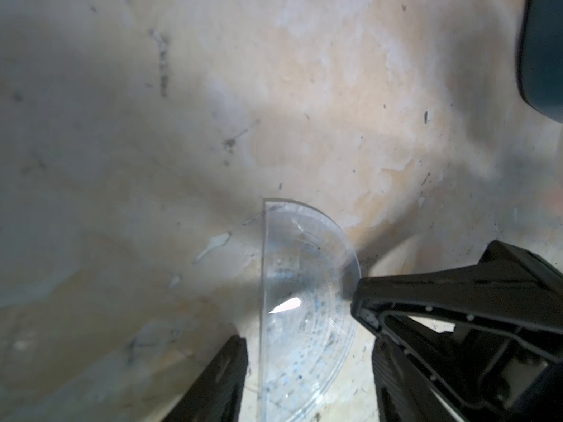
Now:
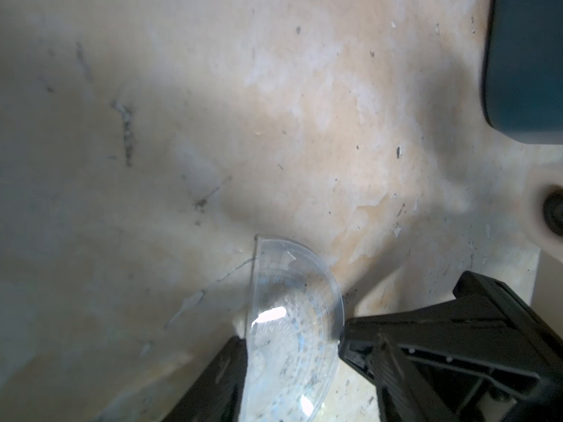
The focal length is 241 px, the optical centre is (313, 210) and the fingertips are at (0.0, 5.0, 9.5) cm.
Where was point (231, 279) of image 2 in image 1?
[255, 224]
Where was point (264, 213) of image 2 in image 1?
[290, 162]
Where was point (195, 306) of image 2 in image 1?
[221, 246]
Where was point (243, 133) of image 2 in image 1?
[272, 77]
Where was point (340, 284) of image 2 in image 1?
[361, 247]
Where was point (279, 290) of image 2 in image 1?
[298, 245]
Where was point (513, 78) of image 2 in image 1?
[551, 47]
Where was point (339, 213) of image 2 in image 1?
[363, 173]
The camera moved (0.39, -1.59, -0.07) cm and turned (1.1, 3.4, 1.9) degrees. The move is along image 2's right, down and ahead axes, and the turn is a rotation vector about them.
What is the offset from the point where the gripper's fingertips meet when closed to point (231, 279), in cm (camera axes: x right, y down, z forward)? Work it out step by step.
Match in image 1: (255, 224)
Lens distortion: small, but non-square pixels can throw off triangulation
Estimated depth ≈ 8.7 cm
Right of the camera ≈ -3.0 cm
Down from the camera ≈ 2.3 cm
Offset = (right, down, depth) − fingertips = (-3.0, 2.3, 8.7) − (0.0, 5.0, 9.5) = (-3.0, -2.7, -0.8) cm
Between the fingers? no
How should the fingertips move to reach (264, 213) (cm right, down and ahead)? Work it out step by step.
Match in image 1: (290, 162)
Lens distortion: small
Without the rotation = (290, 162) rotated by (-1.1, -3.4, -1.9) degrees = (274, 167)
Disparity in y = 167 − 213 = -46 px
Pixels from centre = 167 − 210 = -43 px
Depth = (focal length × move down − pixels from centre × move ahead) / disparity = (241 × (-1.59) − (-43) × (-0.07)) / (-46) = (-383.19 − 3.01) / (-46) = -386.2 / (-46) = 8.4 cm
Right of the camera = (x − centre x) × depth / focal length = (264 − 313) × 8.4 / 241 = -1.7 cm
Down from the camera = (y − centre y) × depth / focal length = (213 − 210) × 8.4 / 241 = 0.1 cm
Offset = (right, down, depth) − fingertips = (-1.7, 0.1, 8.4) − (0.0, 5.0, 9.5) = (-1.7, -4.9, -1.1) cm
Between the fingers? no
